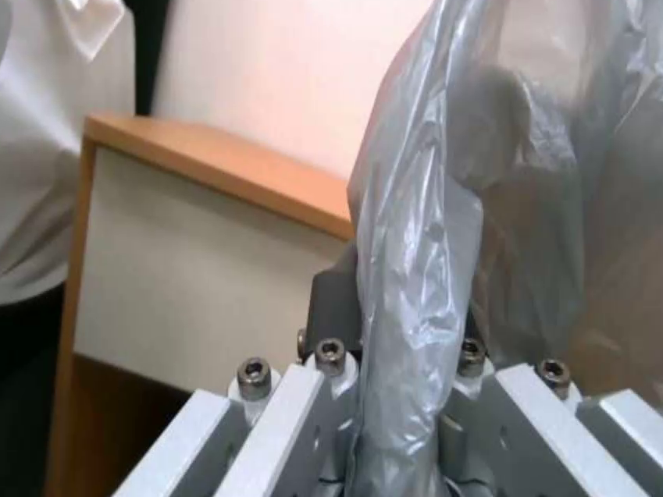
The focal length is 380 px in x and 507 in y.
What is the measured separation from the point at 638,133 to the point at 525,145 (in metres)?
0.04

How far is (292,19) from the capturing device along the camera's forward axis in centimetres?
61.7

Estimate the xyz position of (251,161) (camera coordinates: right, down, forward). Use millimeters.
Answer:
(-86, -70, 415)

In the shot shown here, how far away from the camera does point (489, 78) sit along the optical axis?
0.11 meters

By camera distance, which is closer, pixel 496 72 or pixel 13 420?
pixel 496 72

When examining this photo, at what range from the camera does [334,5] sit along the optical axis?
0.61 m

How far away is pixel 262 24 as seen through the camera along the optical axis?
0.62m

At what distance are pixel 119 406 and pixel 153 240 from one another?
227mm

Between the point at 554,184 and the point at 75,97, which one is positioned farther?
the point at 75,97

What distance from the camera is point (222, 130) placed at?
64.4 cm

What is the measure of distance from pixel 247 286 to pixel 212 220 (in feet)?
0.17

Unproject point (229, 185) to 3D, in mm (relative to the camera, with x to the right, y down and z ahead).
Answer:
(-80, -37, 306)

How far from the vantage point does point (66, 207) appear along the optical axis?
408 millimetres

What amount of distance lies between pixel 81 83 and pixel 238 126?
0.26 metres

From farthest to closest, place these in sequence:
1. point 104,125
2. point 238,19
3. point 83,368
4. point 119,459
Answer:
point 238,19 > point 119,459 > point 83,368 > point 104,125

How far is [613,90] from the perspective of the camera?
11.6 cm

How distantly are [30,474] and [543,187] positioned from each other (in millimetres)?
579

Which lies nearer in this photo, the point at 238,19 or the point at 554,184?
the point at 554,184

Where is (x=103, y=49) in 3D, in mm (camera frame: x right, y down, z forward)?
(-263, -172, 449)

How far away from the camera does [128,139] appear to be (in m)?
0.30

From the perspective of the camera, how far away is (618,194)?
127 millimetres

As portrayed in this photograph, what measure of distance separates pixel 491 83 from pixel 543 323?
0.07 meters

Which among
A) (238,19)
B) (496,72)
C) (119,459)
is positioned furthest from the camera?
(238,19)
